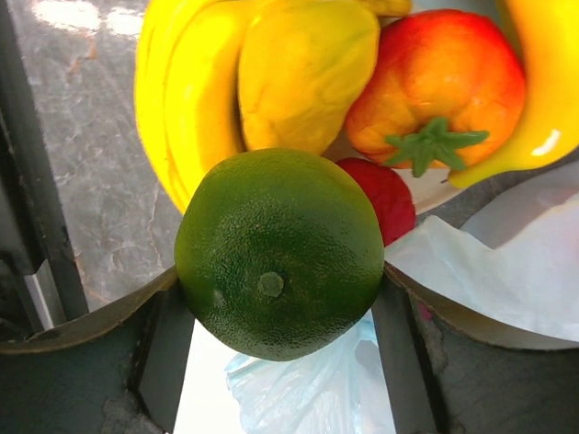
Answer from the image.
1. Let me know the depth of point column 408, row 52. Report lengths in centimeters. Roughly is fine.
About 14 cm.
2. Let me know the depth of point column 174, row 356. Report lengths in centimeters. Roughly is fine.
About 11 cm.
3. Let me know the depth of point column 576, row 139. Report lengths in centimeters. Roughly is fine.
About 16 cm.
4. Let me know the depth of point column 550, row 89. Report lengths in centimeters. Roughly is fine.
About 15 cm.
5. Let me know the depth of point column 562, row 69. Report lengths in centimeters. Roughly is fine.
About 14 cm.
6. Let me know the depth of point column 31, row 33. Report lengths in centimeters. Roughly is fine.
About 20 cm.
